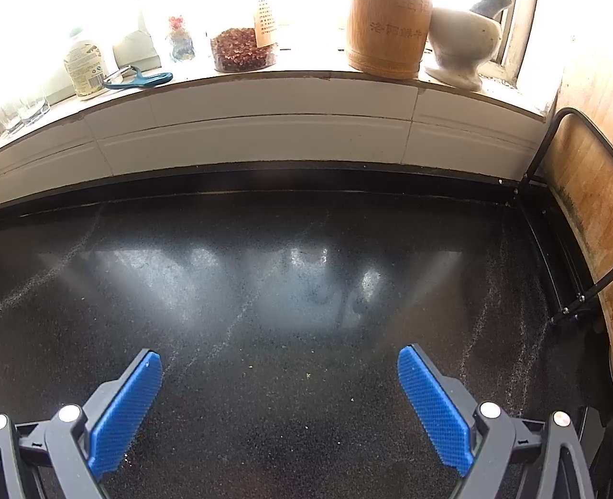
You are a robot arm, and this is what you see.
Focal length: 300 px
Is a bottle visible? Return a boolean.

true

From where this photo was taken, how far away is the point at x=461, y=273? [millimeters]

341 mm

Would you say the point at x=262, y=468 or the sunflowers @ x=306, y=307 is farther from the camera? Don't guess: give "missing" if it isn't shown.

missing

